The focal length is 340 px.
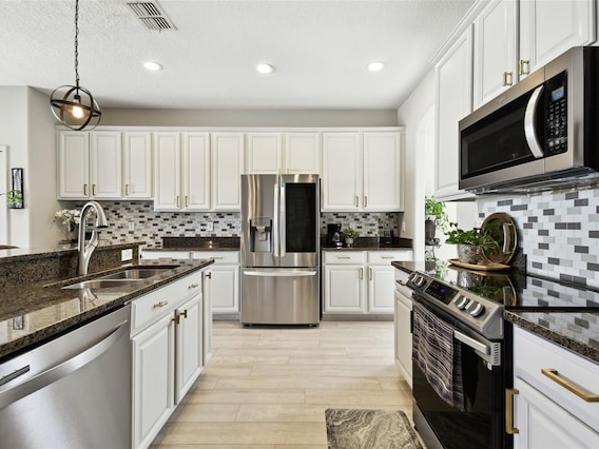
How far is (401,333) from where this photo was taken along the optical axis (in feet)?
7.93

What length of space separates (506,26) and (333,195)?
110 inches

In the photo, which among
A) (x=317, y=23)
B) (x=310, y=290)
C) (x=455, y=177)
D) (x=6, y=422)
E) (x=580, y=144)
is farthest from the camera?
(x=310, y=290)

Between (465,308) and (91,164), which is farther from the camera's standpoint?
(91,164)

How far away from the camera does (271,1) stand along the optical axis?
2.41 meters

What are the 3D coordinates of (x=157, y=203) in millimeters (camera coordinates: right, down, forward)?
(-1825, -265, 4348)

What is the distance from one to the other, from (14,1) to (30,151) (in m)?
2.01

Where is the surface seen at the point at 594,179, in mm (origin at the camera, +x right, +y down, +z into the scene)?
(1196, -182, 1369)

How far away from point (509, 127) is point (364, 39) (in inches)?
70.3

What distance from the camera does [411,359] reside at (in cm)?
213

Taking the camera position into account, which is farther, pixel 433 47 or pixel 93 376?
pixel 433 47

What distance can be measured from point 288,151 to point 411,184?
1.59 meters

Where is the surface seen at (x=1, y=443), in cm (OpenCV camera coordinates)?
(-77, 56, 87)

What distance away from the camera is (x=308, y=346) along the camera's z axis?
330 cm

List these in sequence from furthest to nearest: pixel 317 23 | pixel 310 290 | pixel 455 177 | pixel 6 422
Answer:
pixel 310 290
pixel 317 23
pixel 455 177
pixel 6 422

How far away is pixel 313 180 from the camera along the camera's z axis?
388cm

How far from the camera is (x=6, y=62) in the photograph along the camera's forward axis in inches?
132

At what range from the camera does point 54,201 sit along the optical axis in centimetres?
430

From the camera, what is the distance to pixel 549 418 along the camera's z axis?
918mm

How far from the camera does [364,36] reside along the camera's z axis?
2.83 meters

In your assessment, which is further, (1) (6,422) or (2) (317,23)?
(2) (317,23)

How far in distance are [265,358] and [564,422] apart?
2443 mm

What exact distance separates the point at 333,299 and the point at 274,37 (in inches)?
112
